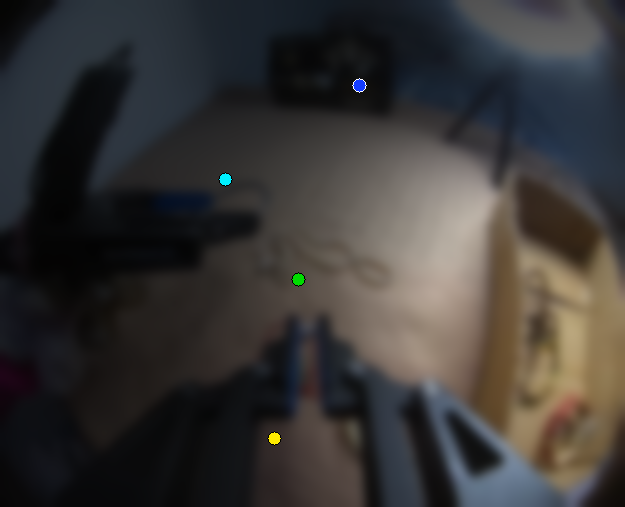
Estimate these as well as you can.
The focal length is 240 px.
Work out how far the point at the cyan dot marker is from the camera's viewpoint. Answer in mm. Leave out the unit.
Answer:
285
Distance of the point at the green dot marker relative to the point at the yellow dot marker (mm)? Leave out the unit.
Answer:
124
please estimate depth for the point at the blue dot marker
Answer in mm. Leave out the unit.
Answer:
323
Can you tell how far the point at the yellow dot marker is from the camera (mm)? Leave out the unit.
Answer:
127
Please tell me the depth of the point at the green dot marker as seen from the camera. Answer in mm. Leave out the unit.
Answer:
192
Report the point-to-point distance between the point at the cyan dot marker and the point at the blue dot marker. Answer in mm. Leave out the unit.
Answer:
274
